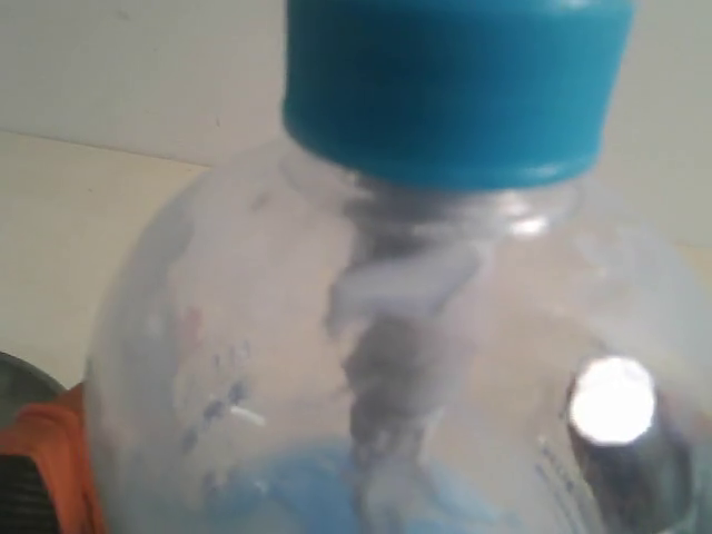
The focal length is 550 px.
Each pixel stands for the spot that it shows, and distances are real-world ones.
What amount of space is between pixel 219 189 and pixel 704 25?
1.255 ft

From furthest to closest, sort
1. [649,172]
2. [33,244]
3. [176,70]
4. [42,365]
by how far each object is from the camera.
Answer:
[176,70], [649,172], [33,244], [42,365]

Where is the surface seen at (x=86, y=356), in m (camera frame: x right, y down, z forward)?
(-0.147, 0.061, 0.303)

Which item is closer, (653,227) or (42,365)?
(42,365)

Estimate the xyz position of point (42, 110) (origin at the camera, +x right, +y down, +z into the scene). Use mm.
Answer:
(-298, -129, 529)

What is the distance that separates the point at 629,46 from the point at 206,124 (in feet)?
1.126

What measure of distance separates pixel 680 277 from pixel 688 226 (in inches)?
2.00

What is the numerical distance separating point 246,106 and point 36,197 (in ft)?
0.607

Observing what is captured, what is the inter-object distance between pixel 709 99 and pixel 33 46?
1.807ft

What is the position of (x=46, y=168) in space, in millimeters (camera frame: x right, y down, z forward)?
(-274, -68, 492)

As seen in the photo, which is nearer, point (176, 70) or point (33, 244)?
point (33, 244)

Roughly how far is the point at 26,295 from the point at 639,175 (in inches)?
17.35

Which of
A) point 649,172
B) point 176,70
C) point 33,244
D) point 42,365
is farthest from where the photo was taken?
point 176,70

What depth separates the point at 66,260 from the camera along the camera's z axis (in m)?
0.376

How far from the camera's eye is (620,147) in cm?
42.1

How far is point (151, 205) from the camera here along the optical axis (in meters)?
0.450

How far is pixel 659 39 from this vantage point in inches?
14.82

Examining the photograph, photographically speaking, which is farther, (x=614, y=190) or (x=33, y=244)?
(x=614, y=190)

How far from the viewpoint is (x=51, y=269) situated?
0.366 meters

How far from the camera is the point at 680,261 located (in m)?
0.430

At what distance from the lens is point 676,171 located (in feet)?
1.381

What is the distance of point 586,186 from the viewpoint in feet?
1.475

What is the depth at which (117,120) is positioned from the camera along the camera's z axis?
1.690ft
